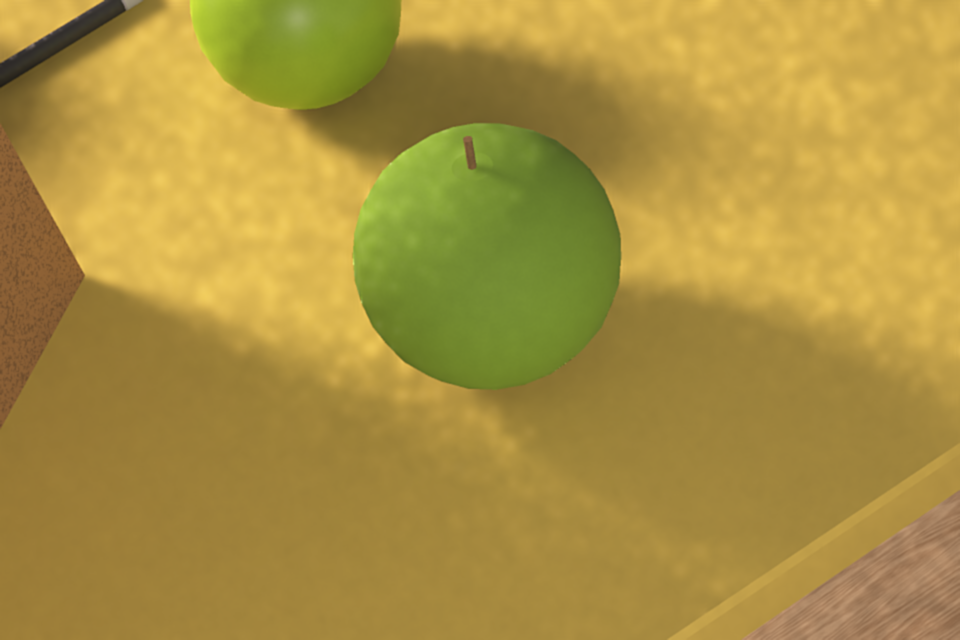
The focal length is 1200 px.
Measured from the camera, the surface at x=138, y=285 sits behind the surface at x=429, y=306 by 3.7 in.
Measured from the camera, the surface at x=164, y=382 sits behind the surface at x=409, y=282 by 2.5 in.
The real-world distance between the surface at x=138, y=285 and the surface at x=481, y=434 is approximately 5.5 in.
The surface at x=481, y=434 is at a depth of 14.3 in.
